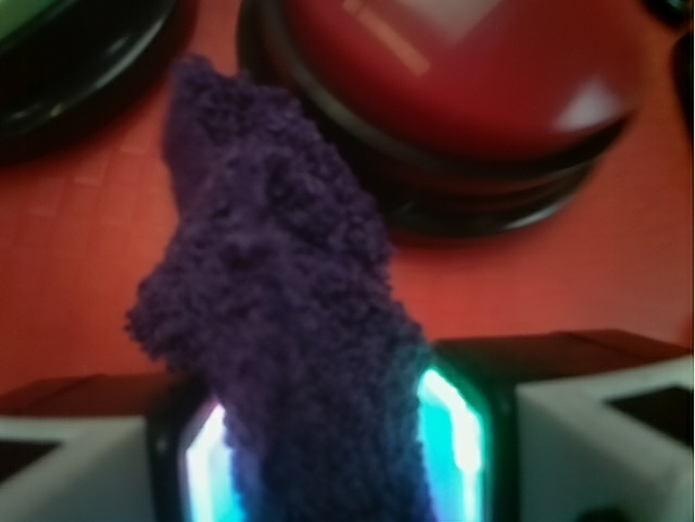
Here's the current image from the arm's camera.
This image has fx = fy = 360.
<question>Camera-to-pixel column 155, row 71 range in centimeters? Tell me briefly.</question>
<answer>9.4 centimetres or so.</answer>
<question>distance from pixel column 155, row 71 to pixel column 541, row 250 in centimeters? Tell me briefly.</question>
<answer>Estimated: 11.5 centimetres.</answer>
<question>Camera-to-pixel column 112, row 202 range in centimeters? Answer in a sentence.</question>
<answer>It's 8.8 centimetres away.</answer>
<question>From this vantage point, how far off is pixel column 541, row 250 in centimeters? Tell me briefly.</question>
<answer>Estimated at 9.3 centimetres.</answer>
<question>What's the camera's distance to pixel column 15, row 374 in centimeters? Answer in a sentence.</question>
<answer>I'd say 7.6 centimetres.</answer>
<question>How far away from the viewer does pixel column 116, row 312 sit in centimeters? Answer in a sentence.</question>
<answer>I'd say 8.3 centimetres.</answer>
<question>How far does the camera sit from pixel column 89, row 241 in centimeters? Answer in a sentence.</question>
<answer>The camera is 8.5 centimetres from pixel column 89, row 241.</answer>
